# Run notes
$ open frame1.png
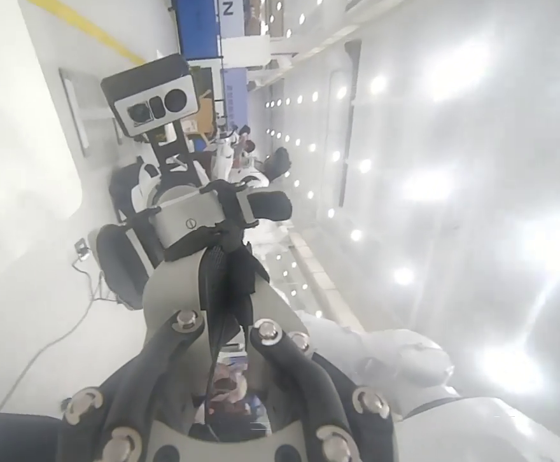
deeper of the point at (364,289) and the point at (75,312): the point at (364,289)
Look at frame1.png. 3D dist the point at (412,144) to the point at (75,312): 5.07 meters
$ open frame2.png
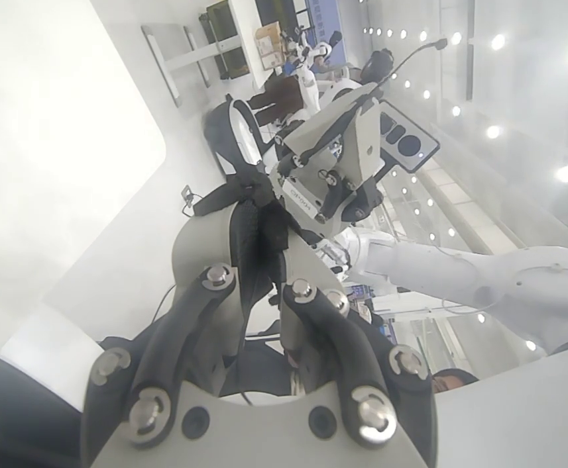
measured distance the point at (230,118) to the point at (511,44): 4.28 meters
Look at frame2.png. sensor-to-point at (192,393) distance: 0.07 meters
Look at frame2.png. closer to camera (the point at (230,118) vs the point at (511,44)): the point at (230,118)
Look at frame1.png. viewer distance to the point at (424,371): 0.49 meters
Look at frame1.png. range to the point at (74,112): 1.65 meters
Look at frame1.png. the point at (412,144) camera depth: 4.97 meters
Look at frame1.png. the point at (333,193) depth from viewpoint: 6.87 meters
